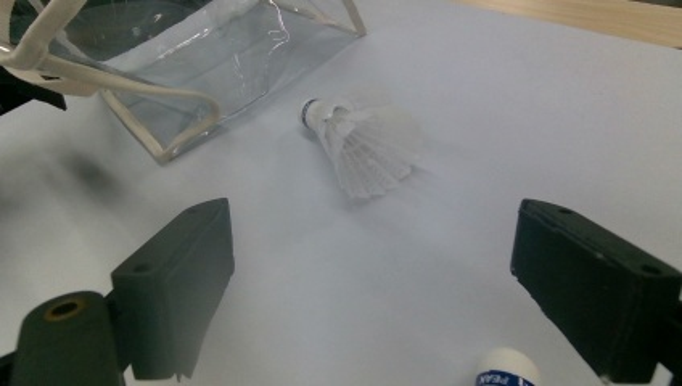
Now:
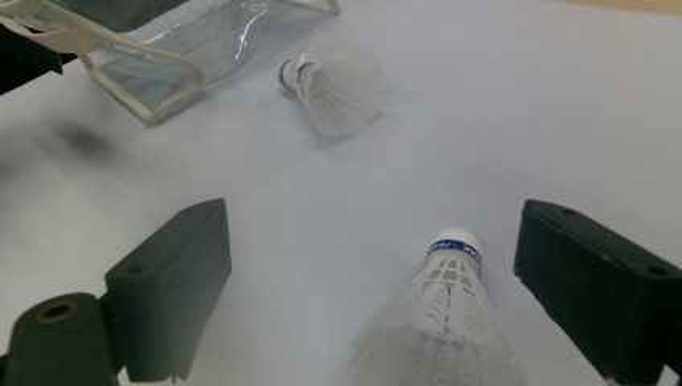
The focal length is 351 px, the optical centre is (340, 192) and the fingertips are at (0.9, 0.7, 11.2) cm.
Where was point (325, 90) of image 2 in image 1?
[352, 138]
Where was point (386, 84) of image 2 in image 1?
[422, 138]
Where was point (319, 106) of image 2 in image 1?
[345, 158]
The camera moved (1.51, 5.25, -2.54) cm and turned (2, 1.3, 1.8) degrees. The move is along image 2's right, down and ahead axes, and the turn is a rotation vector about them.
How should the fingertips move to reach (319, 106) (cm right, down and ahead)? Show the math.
In image 1: (345, 158)
Lens distortion: small
With the camera's turn undone = (345, 158) rotated by (-2, -1.3, -1.8) degrees = (336, 170)
Parallax in y = 170 - 106 = 64 px
Pixels from centre = 170 - 192 = -22 px
Depth = (focal length * move down - pixels from centre * move ahead) / parallax = (351 * 5.25 - (-22) * (-2.54)) / 64 = (1842.75 - 55.88) / 64 = 1786.87 / 64 = 27.9 cm
Right of the camera = (x - centre x) * depth / focal length = (319 - 340) * 27.9 / 351 = -1.7 cm
Down from the camera = (y - centre y) * depth / focal length = (106 - 192) * 27.9 / 351 = -6.8 cm
From the fingertips = (right, down, depth) - fingertips = (-1.7, -6.8, 27.9) - (0.9, 0.7, 11.2) = (-2.6, -7.5, 16.7) cm
Would closing now pinch that exact spot? no
